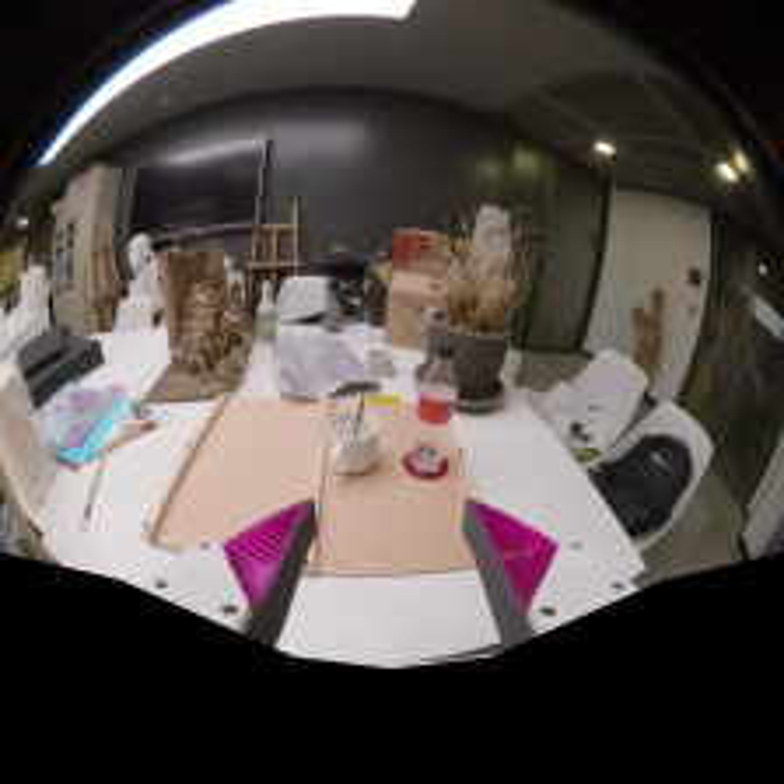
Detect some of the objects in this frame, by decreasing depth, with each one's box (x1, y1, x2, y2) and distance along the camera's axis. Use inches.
- wooden easel: [245, 203, 304, 315]; 90.0 in
- white chair: [276, 276, 329, 326]; 77.1 in
- newspaper: [542, 382, 609, 452]; 50.9 in
- white chair: [570, 350, 648, 448]; 49.1 in
- cardboard box: [385, 270, 444, 350]; 39.8 in
- newspaper: [270, 336, 382, 399]; 35.0 in
- potted dried plant: [427, 217, 536, 402]; 29.4 in
- brown sculpture: [150, 256, 252, 399]; 27.7 in
- wooden drawing board: [150, 396, 329, 550]; 20.9 in
- white mug: [329, 410, 378, 476]; 19.4 in
- bottle with red liquid: [406, 343, 458, 480]; 18.3 in
- wooden drawing board: [315, 402, 476, 578]; 18.0 in

